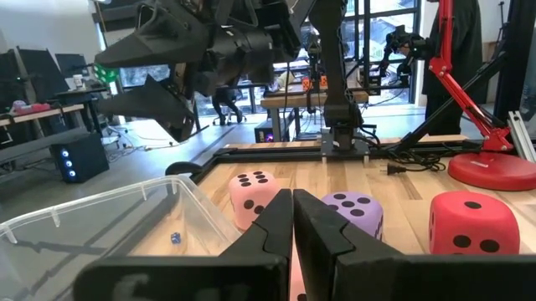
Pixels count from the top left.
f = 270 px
From the viewpoint of this photo, the tiny blue die at (174,238) is 45 centimetres away.
The gripper's vertical error to the tiny blue die at (174,238), expressed in its own frame, is 23 centimetres down.
For the fingers to line up with the tiny blue die at (174,238), the hand should shift 17 centimetres left.
